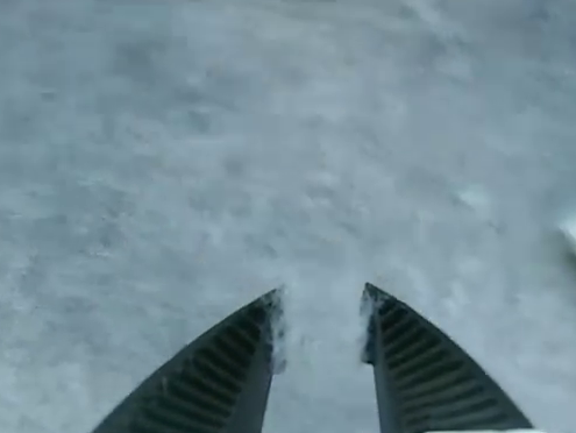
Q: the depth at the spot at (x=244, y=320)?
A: 121mm
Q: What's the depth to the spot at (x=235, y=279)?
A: 212mm
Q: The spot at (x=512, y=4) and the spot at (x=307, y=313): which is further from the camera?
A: the spot at (x=307, y=313)
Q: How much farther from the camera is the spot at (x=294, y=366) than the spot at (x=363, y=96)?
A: 30mm
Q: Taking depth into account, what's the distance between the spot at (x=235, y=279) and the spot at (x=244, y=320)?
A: 92mm
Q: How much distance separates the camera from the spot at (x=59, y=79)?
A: 205mm
